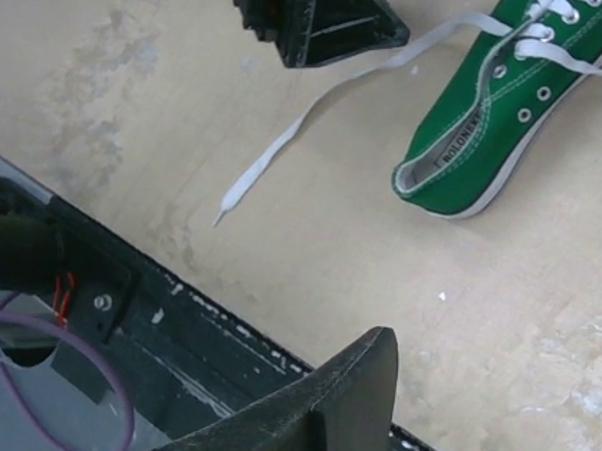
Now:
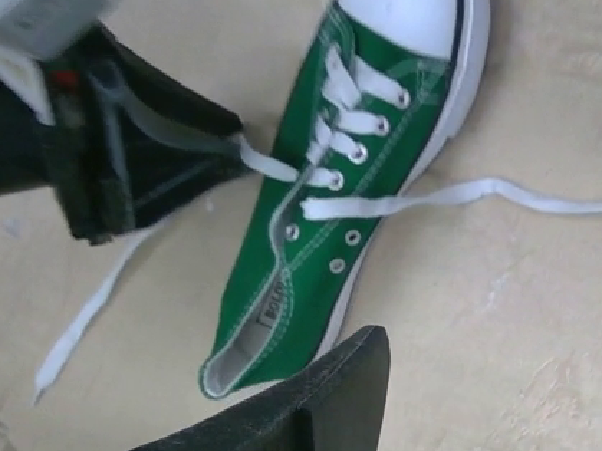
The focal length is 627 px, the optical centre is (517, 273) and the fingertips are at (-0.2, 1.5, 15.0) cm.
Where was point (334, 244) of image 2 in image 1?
[528, 93]
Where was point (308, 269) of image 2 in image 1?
[505, 104]
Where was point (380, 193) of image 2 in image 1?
[579, 56]
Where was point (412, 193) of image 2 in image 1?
out of view
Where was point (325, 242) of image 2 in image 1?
[525, 83]
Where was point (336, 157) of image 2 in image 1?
[552, 16]
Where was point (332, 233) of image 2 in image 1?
[533, 77]
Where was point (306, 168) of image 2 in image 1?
[522, 24]
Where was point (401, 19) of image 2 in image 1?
out of view
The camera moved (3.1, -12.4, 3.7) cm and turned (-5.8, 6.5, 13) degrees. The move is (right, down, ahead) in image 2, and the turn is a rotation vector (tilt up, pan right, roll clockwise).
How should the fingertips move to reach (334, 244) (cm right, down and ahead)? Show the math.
In image 1: (528, 93)
Lens distortion: small
Corrected for the turn = (528, 93) rotated by (5.8, -6.5, -13) degrees = (406, 31)
Disparity in y = 31 - 244 = -213 px
Pixels from centre = 31 - 273 = -242 px
Depth = (focal length * move down - pixels from centre * move ahead) / disparity = (627 * (-12.4) - (-242) * 3.7) / (-213) = (-7774.8 - (-895.4)) / (-213) = -6879.4 / (-213) = 32.3 cm
Right of the camera = (x - centre x) * depth / focal length = (334 - 517) * 32.3 / 627 = -9.4 cm
Down from the camera = (y - centre y) * depth / focal length = (244 - 273) * 32.3 / 627 = -1.5 cm
Offset = (right, down, depth) - fingertips = (-9.4, -1.5, 32.3) - (-0.2, 1.5, 15.0) = (-9.2, -3.0, 17.3) cm
Between the fingers? no
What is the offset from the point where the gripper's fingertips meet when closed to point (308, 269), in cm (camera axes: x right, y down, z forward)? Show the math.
In image 1: (505, 104)
Lens distortion: small
Corrected for the turn = (505, 104) rotated by (5.8, -6.5, -13) degrees = (385, 47)
Disparity in y = 47 - 269 = -222 px
Pixels from centre = 47 - 273 = -226 px
Depth = (focal length * move down - pixels from centre * move ahead) / disparity = (627 * (-12.4) - (-226) * 3.7) / (-222) = (-7774.8 - (-836.2)) / (-222) = -6938.6 / (-222) = 31.3 cm
Right of the camera = (x - centre x) * depth / focal length = (308 - 517) * 31.3 / 627 = -10.4 cm
Down from the camera = (y - centre y) * depth / focal length = (269 - 273) * 31.3 / 627 = -0.2 cm
Offset = (right, down, depth) - fingertips = (-10.4, -0.2, 31.3) - (-0.2, 1.5, 15.0) = (-10.2, -1.7, 16.3) cm
Between the fingers? no
